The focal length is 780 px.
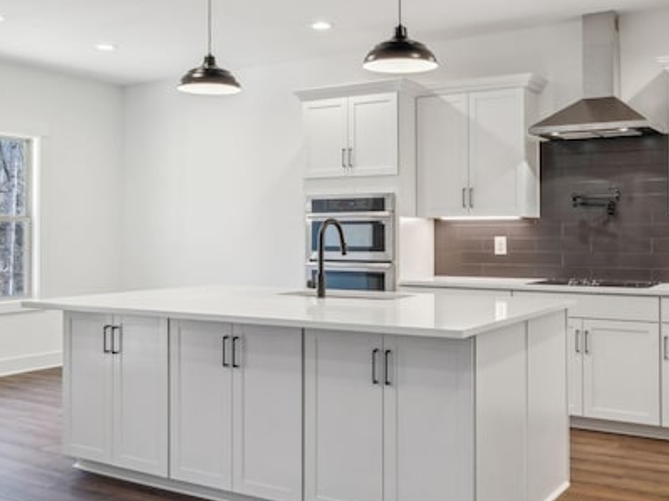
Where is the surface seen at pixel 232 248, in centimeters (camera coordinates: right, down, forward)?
(-93, -2, 711)

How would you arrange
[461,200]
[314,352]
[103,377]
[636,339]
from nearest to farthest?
1. [314,352]
2. [103,377]
3. [636,339]
4. [461,200]

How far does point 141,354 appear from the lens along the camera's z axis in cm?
367

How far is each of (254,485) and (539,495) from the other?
123 cm

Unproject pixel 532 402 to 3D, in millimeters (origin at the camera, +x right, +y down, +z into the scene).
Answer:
(837, 645, 3319)

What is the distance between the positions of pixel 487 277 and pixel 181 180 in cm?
317

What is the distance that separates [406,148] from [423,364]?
9.53 feet

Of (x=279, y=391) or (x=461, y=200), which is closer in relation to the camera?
(x=279, y=391)

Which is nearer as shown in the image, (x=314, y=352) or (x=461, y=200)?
(x=314, y=352)

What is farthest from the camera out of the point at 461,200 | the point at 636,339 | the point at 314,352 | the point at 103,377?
the point at 461,200

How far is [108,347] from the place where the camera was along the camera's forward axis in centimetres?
378

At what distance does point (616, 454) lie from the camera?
4.32 metres

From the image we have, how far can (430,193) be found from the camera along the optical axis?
5654 mm

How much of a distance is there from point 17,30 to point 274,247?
2.66 m

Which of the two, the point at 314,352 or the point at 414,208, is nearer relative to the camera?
the point at 314,352

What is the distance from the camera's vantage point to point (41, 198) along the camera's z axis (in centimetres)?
705

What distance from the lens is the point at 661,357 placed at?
4568 millimetres

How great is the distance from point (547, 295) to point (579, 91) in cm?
149

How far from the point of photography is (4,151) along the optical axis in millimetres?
6885

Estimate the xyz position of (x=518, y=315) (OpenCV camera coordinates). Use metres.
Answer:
(0.72, 0.26, 3.07)

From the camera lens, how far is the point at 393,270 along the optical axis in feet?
18.0

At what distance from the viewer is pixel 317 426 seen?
3.16 m

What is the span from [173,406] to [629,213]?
333 cm
